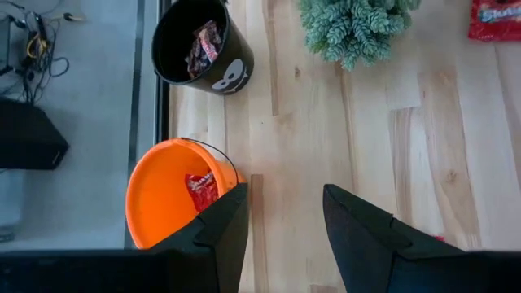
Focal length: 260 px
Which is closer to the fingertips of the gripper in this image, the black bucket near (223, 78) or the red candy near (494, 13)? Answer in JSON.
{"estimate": "black bucket"}
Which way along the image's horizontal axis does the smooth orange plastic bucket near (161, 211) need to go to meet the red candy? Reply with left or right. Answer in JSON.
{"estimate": "right"}
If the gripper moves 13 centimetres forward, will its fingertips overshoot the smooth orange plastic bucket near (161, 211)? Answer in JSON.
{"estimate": false}
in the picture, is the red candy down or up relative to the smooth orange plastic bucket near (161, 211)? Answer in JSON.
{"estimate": "up"}
